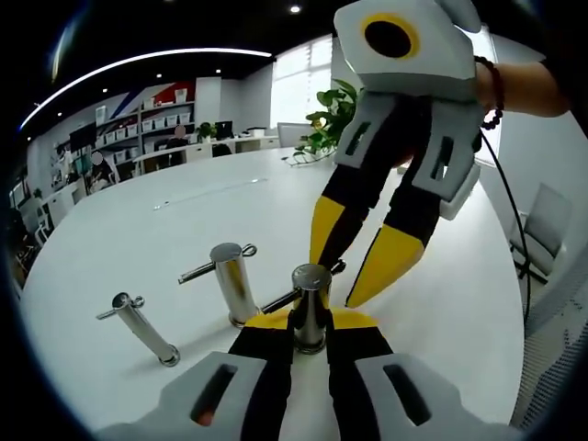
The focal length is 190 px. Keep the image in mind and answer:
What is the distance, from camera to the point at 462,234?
0.262 meters

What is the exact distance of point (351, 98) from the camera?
637mm

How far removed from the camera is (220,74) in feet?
13.031

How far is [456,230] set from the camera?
0.276 m

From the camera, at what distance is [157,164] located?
3413mm

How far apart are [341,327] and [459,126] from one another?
0.116 m

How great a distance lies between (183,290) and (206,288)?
25 millimetres

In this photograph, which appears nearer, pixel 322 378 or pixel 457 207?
pixel 457 207

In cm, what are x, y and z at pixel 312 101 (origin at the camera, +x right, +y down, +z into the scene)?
(12.1, -220.4, 302.3)

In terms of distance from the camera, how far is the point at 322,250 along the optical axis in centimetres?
10.6

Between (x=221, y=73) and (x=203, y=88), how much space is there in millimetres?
765

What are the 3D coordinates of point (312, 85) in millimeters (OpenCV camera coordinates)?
(122, -2510, 2908)

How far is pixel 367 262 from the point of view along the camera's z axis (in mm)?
89

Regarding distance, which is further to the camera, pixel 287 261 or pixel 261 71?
pixel 261 71

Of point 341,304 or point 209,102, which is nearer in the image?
point 341,304

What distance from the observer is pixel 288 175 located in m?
0.521

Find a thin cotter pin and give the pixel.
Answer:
(278, 300)

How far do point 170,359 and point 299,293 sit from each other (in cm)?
10.7
